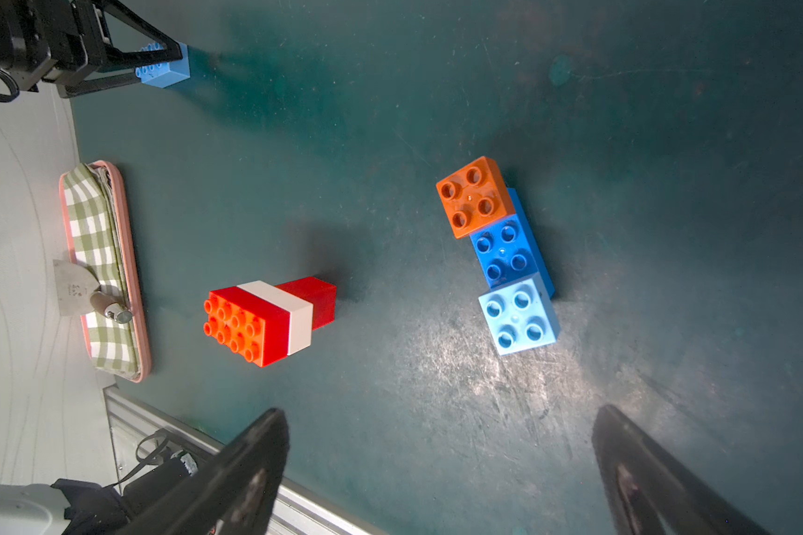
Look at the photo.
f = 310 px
Operator: Would tapping the partly built carrot from the left move it closer to the middle of the image?
Robot: yes
Operator: In a y-up frame laid over the photo, is the y component of the offset vector from the light-blue brick at (518, 314) toward the orange brick at (471, 195) positive or negative?
Robot: positive
Operator: Starting at the partly built carrot in the picture, which horizontal direction leads toward the orange brick at (471, 195), right or left?
Robot: right
